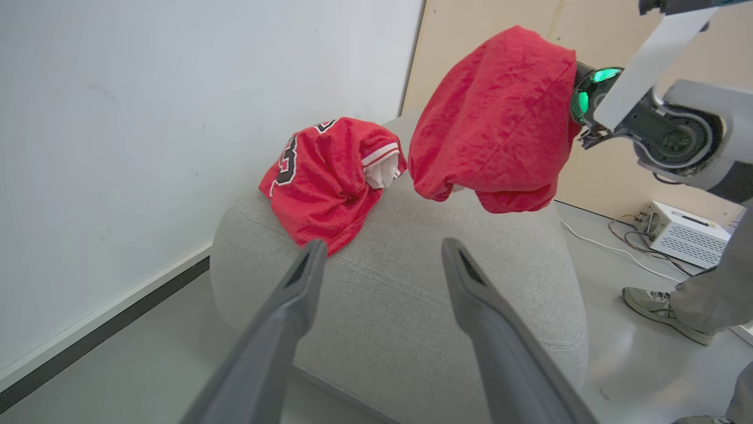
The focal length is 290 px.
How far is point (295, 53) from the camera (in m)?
0.711
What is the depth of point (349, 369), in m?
0.395
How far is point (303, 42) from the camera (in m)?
0.727
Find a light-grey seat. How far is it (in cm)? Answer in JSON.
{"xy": [385, 349], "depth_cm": 35.5}
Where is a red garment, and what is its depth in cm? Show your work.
Location: (495, 133)
Opposite edges: (474, 189), (535, 32)
Span in pixels = sqrt((535 - 474)**2 + (189 - 32)**2) = 168 px
Actual span ~ 13.3 cm
Distance = focal length * actual span / span in pixels = 290 * 13.3 / 168 = 23.0 cm
